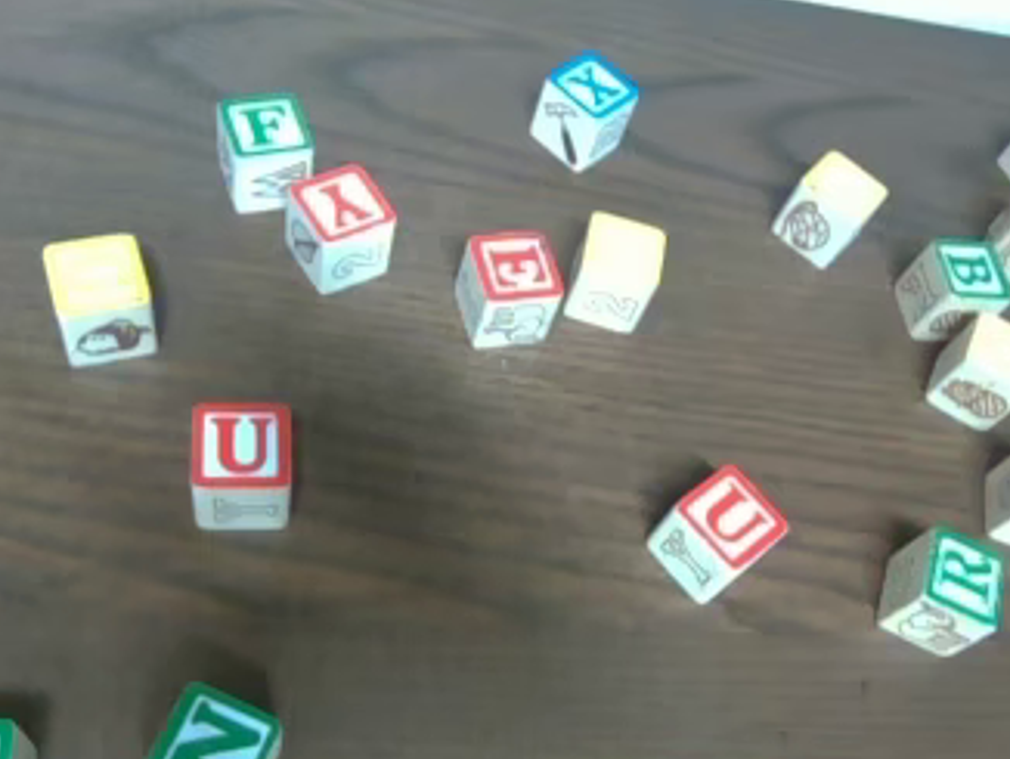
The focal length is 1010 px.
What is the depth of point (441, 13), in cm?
46.6
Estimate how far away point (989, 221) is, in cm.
47.2
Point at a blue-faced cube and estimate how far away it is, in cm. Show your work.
Pixel: (584, 106)
Edges: (552, 149), (616, 69)
Size in pixels = √((616 - 552)² + (149 - 69)²) = 102 px
Real size ≈ 4.1 cm
Distance from the camera = focal length · real size / size in pixels = 1010 · 4.1 / 102 = 40.6 cm
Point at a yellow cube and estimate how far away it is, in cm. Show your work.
Pixel: (97, 274)
Edges: (90, 239), (111, 361)
Size in pixels = √((111 - 90)² + (361 - 239)²) = 124 px
Real size ≈ 4.1 cm
Distance from the camera = focal length · real size / size in pixels = 1010 · 4.1 / 124 = 33.4 cm
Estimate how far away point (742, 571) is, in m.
0.332
